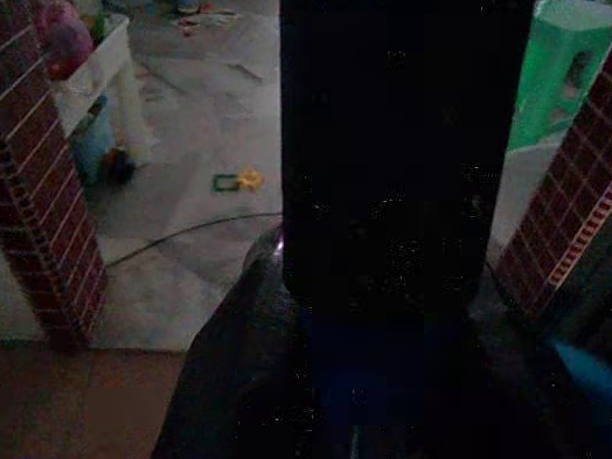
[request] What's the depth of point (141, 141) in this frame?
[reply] 127.0 centimeters.
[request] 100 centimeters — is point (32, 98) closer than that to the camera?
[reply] Yes.
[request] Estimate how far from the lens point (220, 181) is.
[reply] 127.7 centimeters.
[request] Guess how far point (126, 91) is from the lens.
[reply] 116.2 centimeters.
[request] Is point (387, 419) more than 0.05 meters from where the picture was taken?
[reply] Yes.
